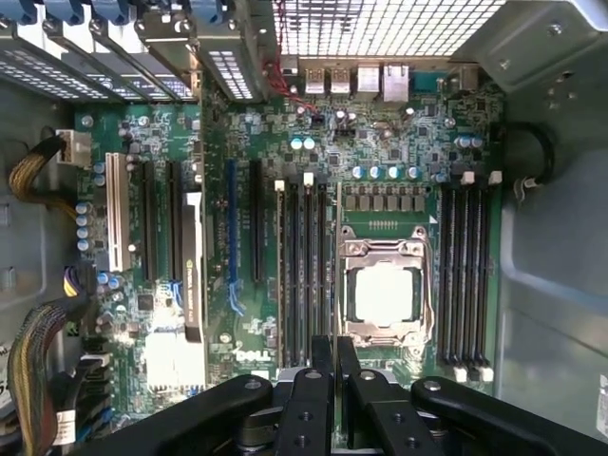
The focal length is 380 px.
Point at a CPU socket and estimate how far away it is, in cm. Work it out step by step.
Position in the image: (387, 311)
Edge pixels: (385, 239), (389, 344)
Span in the image = sqrt((389 - 385)**2 + (344 - 239)**2) = 105 px
Actual span ~ 8.2 cm
Distance = focal length * actual span / span in the image = 380 * 8.2 / 105 = 29.7 cm
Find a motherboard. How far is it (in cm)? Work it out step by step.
Position in the image: (245, 230)
Edge pixels: (82, 257), (498, 240)
Span in the image = sqrt((498 - 82)**2 + (257 - 240)**2) = 416 px
Actual span ~ 31.9 cm
Distance = focal length * actual span / span in the image = 380 * 31.9 / 416 = 29.1 cm
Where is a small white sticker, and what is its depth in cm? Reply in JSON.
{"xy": [66, 418], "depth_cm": 23.9}
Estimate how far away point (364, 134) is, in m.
0.28
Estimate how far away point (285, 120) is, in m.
0.28
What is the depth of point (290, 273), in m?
0.28
